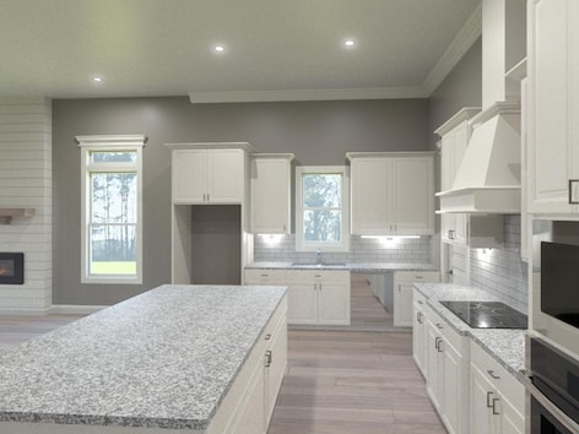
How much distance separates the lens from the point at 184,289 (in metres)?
3.31

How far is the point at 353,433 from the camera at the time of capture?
2.74m

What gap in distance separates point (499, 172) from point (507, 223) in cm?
80

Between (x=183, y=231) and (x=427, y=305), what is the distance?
3.68 metres

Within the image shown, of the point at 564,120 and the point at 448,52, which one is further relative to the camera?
the point at 448,52

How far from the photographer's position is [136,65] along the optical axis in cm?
491

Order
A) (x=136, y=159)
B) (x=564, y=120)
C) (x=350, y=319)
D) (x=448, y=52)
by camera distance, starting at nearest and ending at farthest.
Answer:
(x=564, y=120), (x=448, y=52), (x=350, y=319), (x=136, y=159)

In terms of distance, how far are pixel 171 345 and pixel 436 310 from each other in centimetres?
190

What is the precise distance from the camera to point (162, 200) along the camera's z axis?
6.06m

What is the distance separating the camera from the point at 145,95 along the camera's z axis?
6.04 m

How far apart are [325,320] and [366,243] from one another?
4.21 feet

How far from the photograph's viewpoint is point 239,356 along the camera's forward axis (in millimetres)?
1727

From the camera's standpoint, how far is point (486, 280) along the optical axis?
3.36 meters

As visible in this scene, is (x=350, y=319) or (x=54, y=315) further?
(x=54, y=315)

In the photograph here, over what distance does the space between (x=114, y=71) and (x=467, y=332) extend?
501 centimetres

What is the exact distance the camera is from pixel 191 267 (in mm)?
5931

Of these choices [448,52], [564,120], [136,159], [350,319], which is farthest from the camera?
[136,159]

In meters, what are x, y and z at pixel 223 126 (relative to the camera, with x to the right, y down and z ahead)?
(-0.98, -1.35, 5.96)

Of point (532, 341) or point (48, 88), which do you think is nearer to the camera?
point (532, 341)

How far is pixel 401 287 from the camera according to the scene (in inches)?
200

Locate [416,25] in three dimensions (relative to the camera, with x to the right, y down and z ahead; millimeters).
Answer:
(1232, -1858, 3774)

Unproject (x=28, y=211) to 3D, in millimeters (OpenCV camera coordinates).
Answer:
(-3880, -83, 6072)

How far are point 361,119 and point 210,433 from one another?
16.8 ft
